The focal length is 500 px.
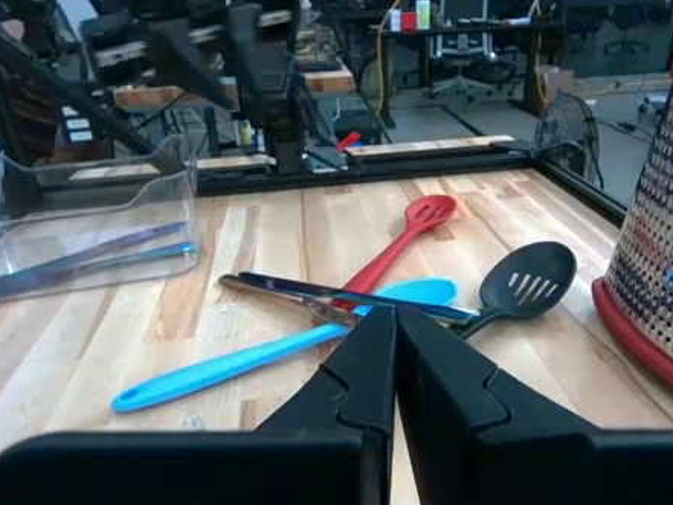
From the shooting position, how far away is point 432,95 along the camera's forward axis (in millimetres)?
4100

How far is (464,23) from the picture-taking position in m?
3.603

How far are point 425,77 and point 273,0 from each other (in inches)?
151.92

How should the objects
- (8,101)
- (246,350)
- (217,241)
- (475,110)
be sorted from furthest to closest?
(475,110) → (8,101) → (217,241) → (246,350)

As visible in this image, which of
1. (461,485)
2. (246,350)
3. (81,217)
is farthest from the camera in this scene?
(81,217)

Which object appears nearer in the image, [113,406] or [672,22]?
[113,406]

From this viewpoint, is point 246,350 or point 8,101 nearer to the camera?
point 246,350

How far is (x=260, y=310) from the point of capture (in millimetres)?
447

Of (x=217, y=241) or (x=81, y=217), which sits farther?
(x=217, y=241)

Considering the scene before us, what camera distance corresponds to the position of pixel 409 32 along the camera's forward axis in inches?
140.59

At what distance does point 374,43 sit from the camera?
3692mm

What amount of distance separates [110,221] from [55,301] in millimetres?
96

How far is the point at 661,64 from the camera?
4.173 meters

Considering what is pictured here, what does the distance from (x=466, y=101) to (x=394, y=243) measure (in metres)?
3.961

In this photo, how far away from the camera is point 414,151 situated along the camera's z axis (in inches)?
30.73

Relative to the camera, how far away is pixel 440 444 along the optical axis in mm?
71

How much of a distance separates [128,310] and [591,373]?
39.0 centimetres

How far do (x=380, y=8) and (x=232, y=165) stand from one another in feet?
10.913

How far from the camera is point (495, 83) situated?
407.7cm

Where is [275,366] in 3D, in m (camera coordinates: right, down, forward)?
(-0.046, 0.086, 0.378)

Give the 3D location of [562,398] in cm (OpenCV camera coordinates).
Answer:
(15.3, 9.9, 32.8)

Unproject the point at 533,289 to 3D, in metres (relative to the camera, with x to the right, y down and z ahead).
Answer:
(0.167, 0.031, 0.413)

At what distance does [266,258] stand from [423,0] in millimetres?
3566
